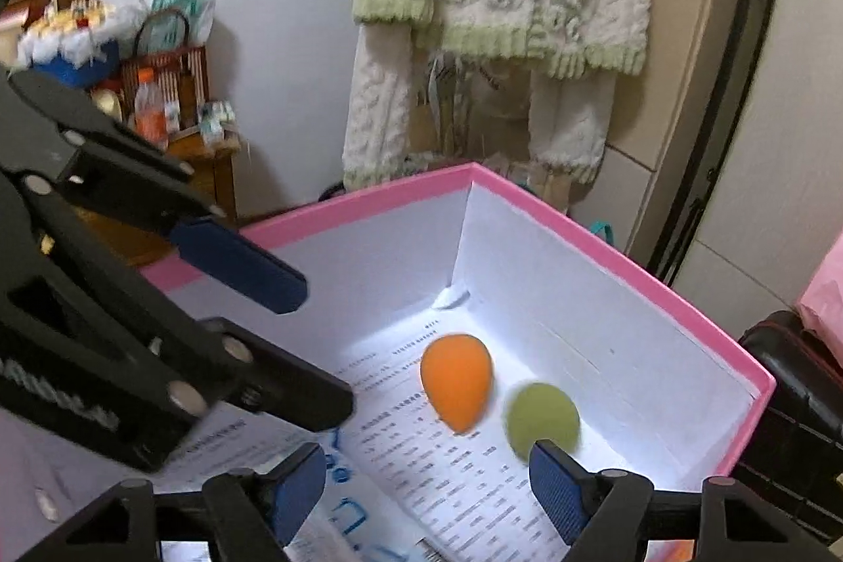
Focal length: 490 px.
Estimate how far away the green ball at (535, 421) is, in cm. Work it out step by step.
Physical size ≈ 4.1 cm
Edges: (505, 427), (578, 414)
Size in the image = sqrt((578 - 505)^2 + (427 - 414)^2) = 74 px
Distance = focal length * physical size / size in the image = 490 * 4.1 / 74 = 27.1 cm
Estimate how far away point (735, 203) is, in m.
0.712
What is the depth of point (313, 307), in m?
0.260
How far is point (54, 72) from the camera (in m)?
0.657
